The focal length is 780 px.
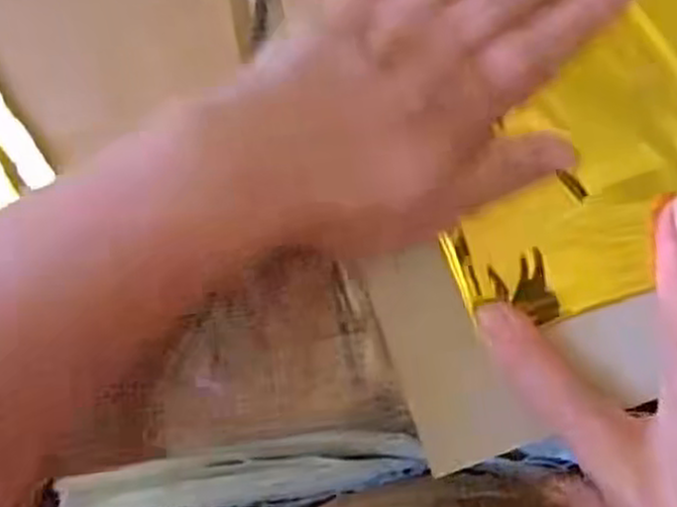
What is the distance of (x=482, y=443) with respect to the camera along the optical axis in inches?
10.90

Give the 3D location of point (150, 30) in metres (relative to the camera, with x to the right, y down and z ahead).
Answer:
(-0.072, -0.087, 0.302)

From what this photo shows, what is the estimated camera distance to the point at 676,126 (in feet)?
0.907

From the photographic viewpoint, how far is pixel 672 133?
277 mm

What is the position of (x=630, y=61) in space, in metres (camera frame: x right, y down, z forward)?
(0.108, -0.071, 0.278)

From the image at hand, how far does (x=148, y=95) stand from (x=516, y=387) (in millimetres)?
175

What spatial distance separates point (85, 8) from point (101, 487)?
309 mm

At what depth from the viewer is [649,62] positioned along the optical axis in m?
0.276

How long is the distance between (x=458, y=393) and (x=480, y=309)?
1.21 inches

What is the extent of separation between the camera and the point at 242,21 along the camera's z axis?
0.296 meters

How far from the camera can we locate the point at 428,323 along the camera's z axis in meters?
0.283

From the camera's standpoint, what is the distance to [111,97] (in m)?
0.303

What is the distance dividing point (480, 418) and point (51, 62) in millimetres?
209

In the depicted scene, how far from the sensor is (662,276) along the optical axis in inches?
10.55

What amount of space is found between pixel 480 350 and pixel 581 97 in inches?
3.97

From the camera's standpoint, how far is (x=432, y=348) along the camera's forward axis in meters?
0.283

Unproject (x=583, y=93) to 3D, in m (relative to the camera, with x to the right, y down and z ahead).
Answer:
(0.092, -0.060, 0.283)
